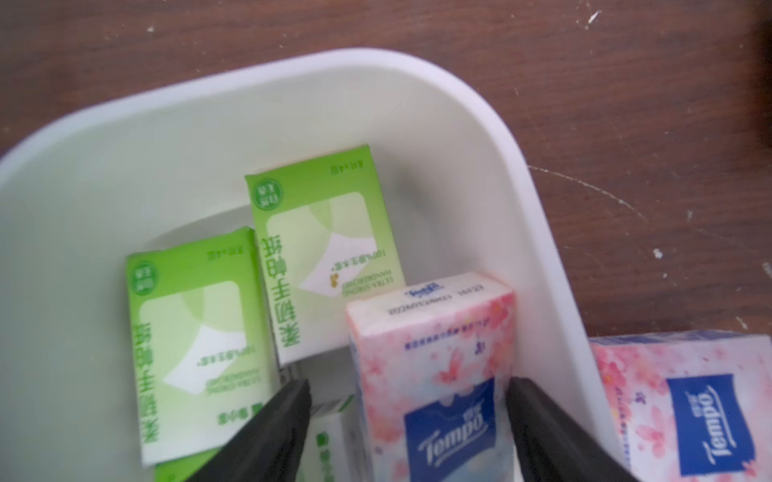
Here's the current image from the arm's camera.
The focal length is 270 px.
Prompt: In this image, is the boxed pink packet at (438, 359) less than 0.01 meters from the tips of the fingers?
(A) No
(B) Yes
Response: A

